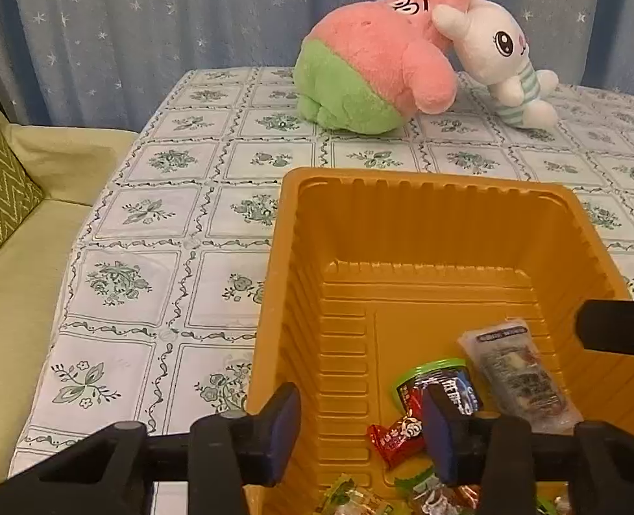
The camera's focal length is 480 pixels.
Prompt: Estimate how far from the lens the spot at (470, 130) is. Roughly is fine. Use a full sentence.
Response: The spot at (470, 130) has a depth from the camera of 51 cm.

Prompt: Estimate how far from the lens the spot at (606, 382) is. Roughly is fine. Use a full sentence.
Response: The spot at (606, 382) has a depth from the camera of 23 cm.

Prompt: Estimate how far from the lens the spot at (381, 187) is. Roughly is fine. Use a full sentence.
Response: The spot at (381, 187) has a depth from the camera of 32 cm.

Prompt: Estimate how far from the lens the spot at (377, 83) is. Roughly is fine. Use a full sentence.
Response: The spot at (377, 83) has a depth from the camera of 43 cm.

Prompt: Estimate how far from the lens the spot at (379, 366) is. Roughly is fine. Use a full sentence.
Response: The spot at (379, 366) has a depth from the camera of 29 cm.

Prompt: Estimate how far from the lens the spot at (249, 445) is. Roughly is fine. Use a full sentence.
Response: The spot at (249, 445) has a depth from the camera of 9 cm.

